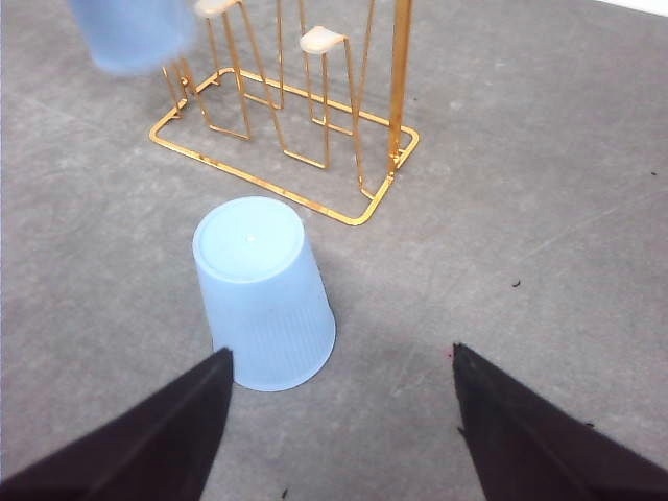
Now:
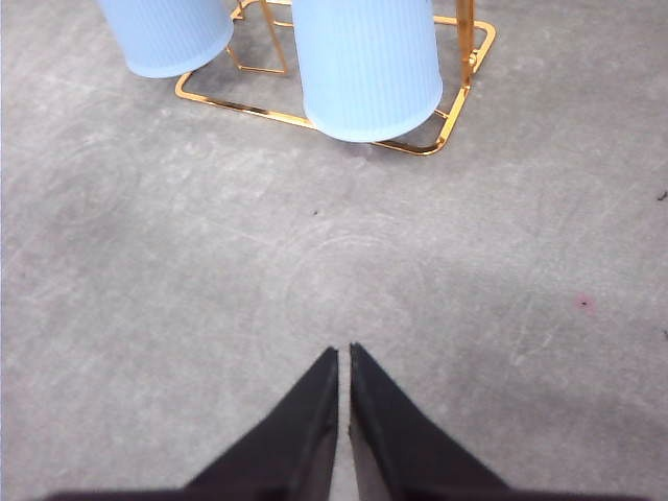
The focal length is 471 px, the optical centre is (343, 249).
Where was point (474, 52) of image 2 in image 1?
[399, 151]
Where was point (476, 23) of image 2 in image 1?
[404, 128]
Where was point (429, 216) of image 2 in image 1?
[348, 274]
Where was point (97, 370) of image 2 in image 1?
[45, 367]
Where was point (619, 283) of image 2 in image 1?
[476, 343]
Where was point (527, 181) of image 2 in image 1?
[424, 258]
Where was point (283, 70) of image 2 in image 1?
[247, 136]
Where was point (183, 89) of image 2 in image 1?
[156, 135]
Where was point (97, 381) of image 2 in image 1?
[44, 377]
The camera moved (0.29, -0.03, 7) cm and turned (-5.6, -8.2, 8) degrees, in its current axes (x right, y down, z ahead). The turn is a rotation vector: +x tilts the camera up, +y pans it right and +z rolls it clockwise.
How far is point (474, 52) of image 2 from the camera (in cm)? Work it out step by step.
In image 1: (399, 151)
Lens distortion: small
With the camera's turn undone = (399, 151) rotated by (5.6, 8.2, -8) degrees = (453, 86)
Disparity in y = 86 − 52 = 34 px
Pixels from centre = 86 − 249 = -163 px
Depth = (focal length × move down − pixels from centre × move ahead) ÷ disparity = (471 × (-0.03) − (-163) × 7) ÷ 34 = (-14.13 − (-1141)) ÷ 34 = 1126.87 ÷ 34 = 33.1 cm
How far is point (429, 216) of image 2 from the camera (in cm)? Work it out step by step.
In image 1: (348, 274)
Lens distortion: small
With the camera's turn undone = (348, 274) rotated by (5.6, 8.2, -8) degrees = (416, 222)
Disparity in x = 416 − 429 = -13 px
Pixels from centre = 416 − 343 = 73 px
Depth = (focal length × move right − pixels from centre × move ahead) ÷ disparity = (471 × 0.29 − 73 × 7) ÷ (-13) = (136.59 − 511) ÷ (-13) = -374.41 ÷ (-13) = 28.8 cm
